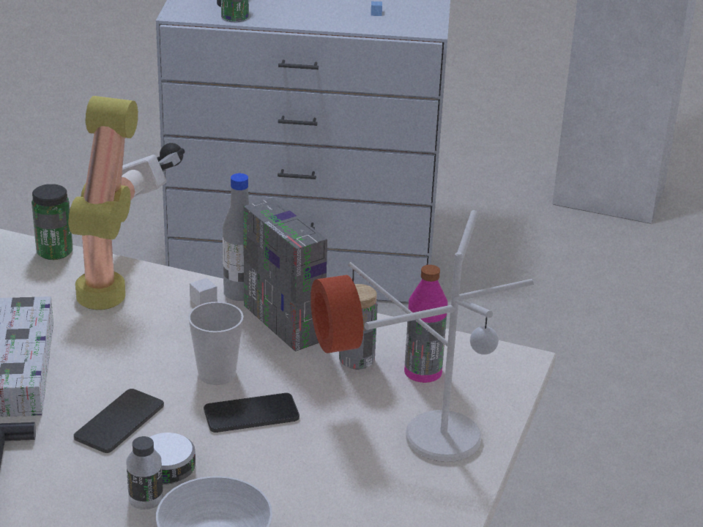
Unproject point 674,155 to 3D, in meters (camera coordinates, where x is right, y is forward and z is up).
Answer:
(1.153, 5.060, 0.385)

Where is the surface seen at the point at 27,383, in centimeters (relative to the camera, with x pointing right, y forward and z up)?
(-49.9, 218.7, -18.4)

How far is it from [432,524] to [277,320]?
0.53 meters

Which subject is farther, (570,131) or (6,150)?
(6,150)

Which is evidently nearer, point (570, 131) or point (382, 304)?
point (382, 304)

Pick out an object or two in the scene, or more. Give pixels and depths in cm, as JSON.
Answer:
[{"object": "bottle", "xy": [144, 474], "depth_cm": 199.8}, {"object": "phone", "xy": [118, 420], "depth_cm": 219.1}]

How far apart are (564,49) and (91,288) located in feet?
12.36

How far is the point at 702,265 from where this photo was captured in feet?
14.49

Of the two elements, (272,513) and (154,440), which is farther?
(154,440)

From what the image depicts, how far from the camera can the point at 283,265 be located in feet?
7.64

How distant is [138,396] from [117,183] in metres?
0.43

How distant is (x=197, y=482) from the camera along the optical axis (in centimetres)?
202.0

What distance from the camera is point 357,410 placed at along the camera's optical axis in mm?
2246

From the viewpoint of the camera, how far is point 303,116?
388.0cm

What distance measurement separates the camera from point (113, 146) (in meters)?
2.40

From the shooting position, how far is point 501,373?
2.35 meters

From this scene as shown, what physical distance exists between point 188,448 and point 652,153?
2759 millimetres

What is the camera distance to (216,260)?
414.5 centimetres
